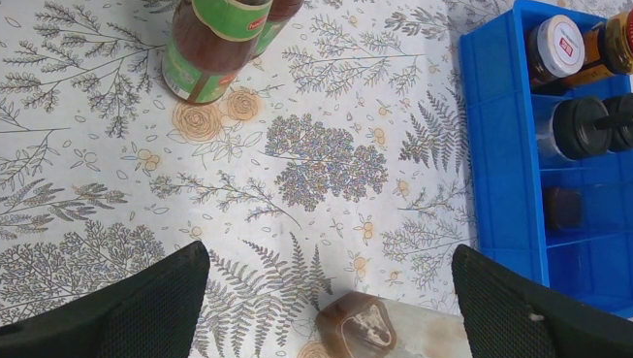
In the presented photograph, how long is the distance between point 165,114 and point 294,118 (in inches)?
4.37

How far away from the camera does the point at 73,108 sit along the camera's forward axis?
0.315 m

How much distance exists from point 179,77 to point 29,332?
250 mm

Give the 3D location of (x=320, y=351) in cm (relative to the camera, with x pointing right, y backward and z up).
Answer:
(0.4, -37.4, -15.8)

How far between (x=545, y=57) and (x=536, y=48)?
1.3cm

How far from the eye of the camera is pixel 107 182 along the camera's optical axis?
0.318 meters

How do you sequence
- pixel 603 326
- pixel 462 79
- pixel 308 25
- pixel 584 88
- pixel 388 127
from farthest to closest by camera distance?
pixel 584 88
pixel 462 79
pixel 388 127
pixel 308 25
pixel 603 326

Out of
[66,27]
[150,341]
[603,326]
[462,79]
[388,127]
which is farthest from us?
[462,79]

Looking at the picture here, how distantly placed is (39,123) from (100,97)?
44mm

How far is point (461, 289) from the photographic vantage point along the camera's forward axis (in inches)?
5.31

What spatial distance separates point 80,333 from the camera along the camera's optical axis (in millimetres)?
74

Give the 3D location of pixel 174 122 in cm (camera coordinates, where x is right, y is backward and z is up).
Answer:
(-11.4, -34.3, 4.5)

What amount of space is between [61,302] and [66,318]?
0.258 meters

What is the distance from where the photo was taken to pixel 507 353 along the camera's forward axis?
10.0 centimetres

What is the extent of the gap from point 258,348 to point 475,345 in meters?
0.266

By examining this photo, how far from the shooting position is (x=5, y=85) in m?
0.299

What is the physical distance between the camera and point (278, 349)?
358mm

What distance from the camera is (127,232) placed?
1.050 ft

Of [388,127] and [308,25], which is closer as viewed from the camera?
[308,25]

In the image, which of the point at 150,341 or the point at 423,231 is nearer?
the point at 150,341

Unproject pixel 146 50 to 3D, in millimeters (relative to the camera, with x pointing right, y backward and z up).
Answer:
(-134, -341, 101)

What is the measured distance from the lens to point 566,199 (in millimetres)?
494

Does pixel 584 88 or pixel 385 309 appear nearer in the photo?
pixel 385 309
